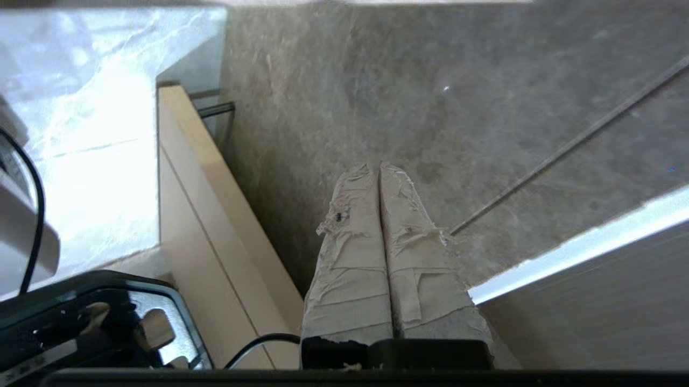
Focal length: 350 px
Q1. Now determine: point (333, 170) or point (422, 182), which is farther from the camera? Answer in a sentence.
A1. Of point (333, 170) and point (422, 182), the one with the larger depth is point (333, 170).

Q2. Checking: how far is point (333, 170) from point (422, 182) (mm)? A rough figure will do. Answer in a sentence.
A2. The distance of point (333, 170) from point (422, 182) is about 149 mm.

